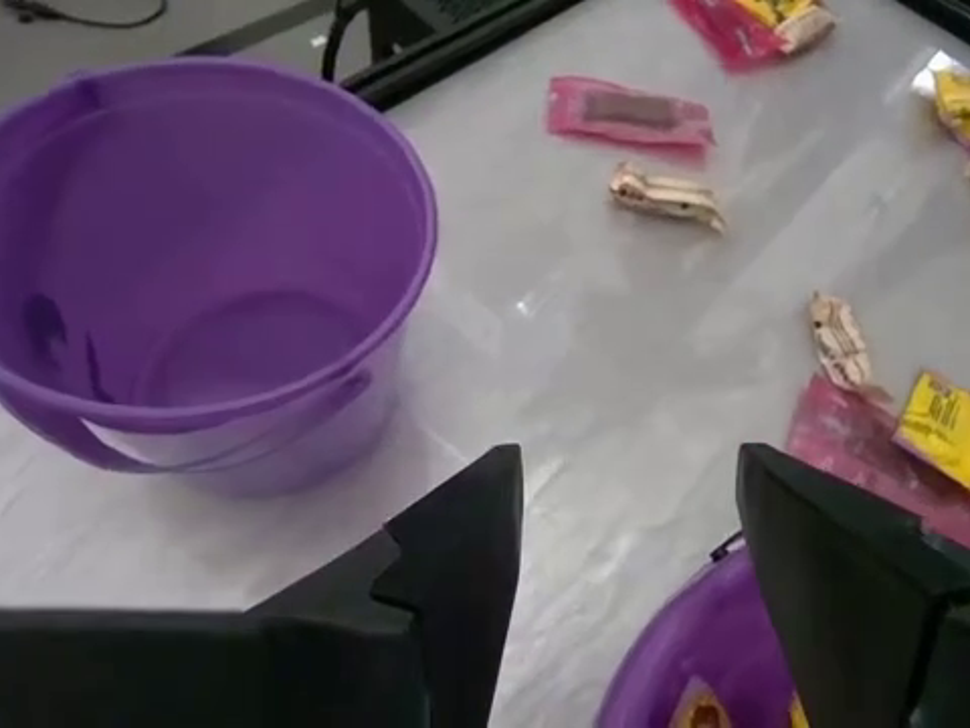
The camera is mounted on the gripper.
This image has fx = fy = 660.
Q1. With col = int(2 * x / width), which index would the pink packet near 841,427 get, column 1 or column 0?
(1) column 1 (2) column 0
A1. (1)

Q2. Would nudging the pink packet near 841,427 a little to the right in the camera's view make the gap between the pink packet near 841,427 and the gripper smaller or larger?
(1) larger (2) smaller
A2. (1)

